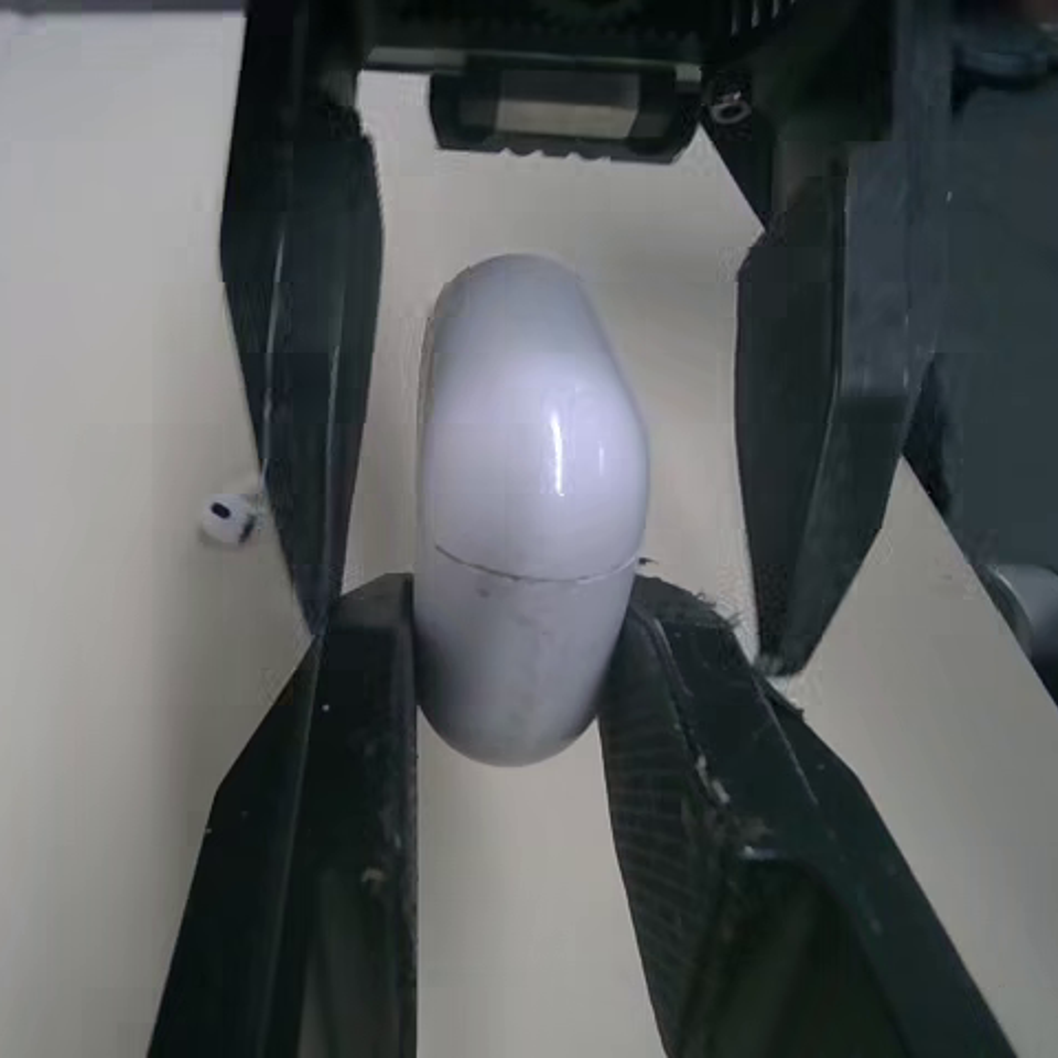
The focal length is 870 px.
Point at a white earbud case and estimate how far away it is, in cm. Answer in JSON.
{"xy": [532, 483], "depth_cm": 7.0}
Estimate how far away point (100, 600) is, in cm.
23.8
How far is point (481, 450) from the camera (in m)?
0.071
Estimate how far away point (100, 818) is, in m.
0.198
